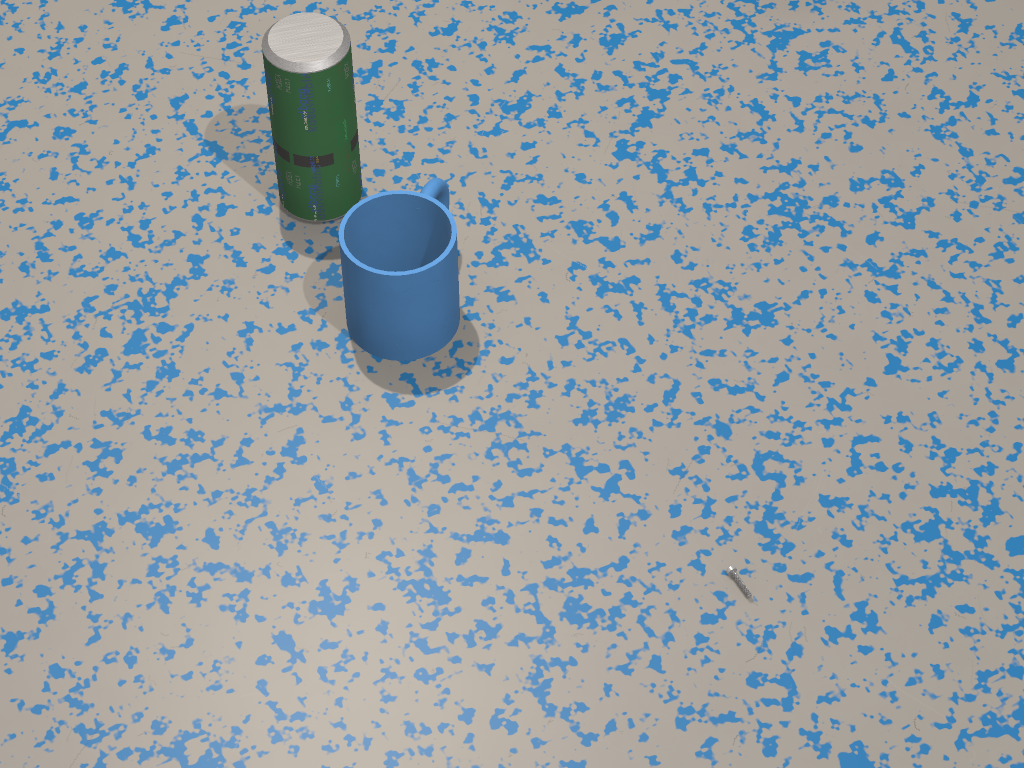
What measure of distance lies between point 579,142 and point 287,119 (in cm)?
21.2

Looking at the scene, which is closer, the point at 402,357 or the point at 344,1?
the point at 402,357

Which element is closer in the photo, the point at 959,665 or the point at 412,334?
the point at 959,665

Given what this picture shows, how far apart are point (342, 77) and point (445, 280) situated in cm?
13.9

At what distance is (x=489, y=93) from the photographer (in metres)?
1.572

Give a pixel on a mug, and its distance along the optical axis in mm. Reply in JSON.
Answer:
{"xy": [402, 299], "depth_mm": 1379}

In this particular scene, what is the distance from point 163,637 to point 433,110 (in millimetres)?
440

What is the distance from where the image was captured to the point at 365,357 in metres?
1.422

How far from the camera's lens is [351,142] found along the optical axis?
145.7cm

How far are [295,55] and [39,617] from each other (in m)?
0.362

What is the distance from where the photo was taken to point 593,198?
4.946ft

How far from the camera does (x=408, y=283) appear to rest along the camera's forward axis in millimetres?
1369

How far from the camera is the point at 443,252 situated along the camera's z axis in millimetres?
1374

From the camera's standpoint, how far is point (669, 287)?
1.457 m

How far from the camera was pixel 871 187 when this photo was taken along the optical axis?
1.512 meters

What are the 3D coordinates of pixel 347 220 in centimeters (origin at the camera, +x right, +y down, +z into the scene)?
(-9.7, -9.6, 139.2)

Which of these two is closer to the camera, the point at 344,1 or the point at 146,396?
the point at 146,396

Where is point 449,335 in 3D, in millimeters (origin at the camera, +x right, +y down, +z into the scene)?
(-38, -29, 1426)
